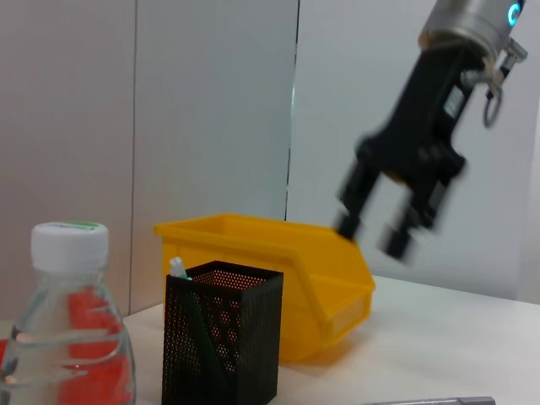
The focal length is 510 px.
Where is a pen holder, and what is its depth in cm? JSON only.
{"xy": [222, 312], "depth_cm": 38.4}
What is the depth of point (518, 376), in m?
0.514
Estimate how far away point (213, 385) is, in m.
0.393
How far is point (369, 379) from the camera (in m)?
0.492
